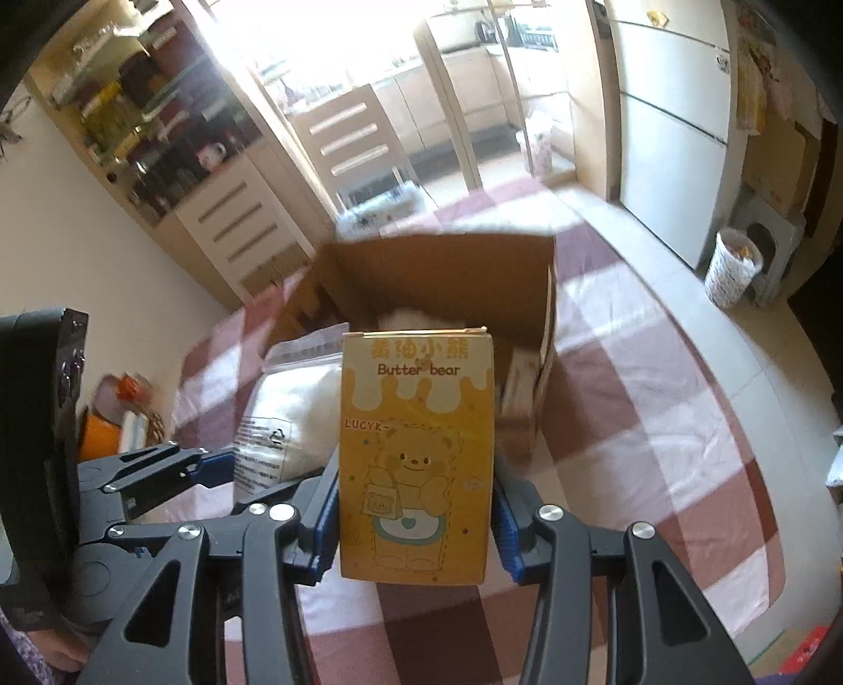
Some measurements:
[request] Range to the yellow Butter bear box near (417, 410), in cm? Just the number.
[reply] 9.2
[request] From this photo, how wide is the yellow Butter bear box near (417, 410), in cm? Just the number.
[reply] 4.5
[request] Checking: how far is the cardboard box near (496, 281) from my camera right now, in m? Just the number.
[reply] 0.283
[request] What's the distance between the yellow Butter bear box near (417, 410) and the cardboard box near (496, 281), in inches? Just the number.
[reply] 8.8
